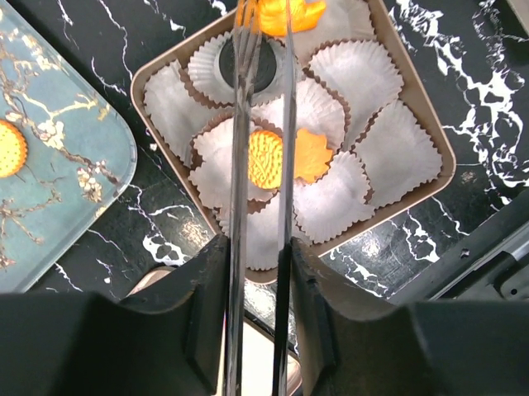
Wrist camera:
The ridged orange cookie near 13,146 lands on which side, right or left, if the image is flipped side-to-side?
right
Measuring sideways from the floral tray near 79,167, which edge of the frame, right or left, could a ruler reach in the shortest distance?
left
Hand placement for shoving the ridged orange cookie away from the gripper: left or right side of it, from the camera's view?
right
